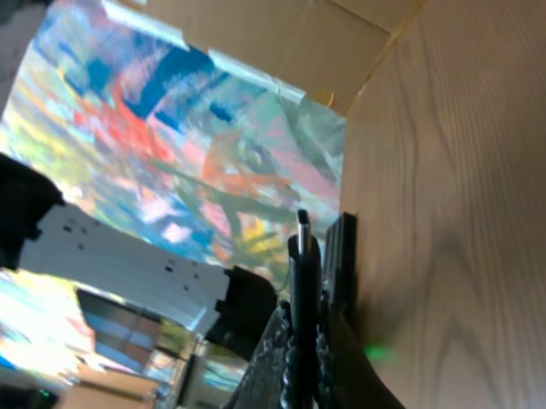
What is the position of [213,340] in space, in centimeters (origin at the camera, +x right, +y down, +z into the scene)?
(-6.4, 14.8, 40.6)

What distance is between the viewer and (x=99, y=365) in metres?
3.330

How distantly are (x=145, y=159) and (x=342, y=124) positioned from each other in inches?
24.49

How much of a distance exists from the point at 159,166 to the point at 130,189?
191 millimetres

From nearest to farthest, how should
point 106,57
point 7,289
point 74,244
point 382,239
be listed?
1. point 74,244
2. point 382,239
3. point 106,57
4. point 7,289

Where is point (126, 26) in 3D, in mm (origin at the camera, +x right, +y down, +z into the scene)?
(-322, -394, 832)

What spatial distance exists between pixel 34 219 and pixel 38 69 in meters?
0.810

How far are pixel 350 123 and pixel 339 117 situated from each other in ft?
0.373

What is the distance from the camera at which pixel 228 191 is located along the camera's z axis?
1.194 metres

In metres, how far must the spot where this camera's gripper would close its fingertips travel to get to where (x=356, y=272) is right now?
0.422

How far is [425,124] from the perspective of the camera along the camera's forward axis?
463 millimetres

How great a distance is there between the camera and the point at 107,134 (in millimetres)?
1103

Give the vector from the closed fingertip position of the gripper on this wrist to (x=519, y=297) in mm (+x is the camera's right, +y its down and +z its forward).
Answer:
(165, 30, 149)

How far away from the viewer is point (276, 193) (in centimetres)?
115.5

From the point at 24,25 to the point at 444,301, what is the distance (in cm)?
38.2

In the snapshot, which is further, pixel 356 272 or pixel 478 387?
pixel 356 272

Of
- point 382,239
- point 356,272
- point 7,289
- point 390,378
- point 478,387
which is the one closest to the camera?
point 478,387

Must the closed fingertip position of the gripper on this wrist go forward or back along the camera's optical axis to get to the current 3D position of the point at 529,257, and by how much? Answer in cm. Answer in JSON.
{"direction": "forward", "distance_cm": 15.2}

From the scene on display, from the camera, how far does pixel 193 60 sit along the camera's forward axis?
85.9cm

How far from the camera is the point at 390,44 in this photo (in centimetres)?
71.4

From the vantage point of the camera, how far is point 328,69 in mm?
789

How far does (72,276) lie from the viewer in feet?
1.189

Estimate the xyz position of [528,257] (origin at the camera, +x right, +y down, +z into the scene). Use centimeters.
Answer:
(18.0, 3.7, 24.8)

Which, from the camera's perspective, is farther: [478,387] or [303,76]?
[303,76]

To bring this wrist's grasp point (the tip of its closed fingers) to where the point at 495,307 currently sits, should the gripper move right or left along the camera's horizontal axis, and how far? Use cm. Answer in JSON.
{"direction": "right", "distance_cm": 15.7}

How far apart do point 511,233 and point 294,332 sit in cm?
25.8

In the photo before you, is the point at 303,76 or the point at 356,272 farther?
the point at 303,76
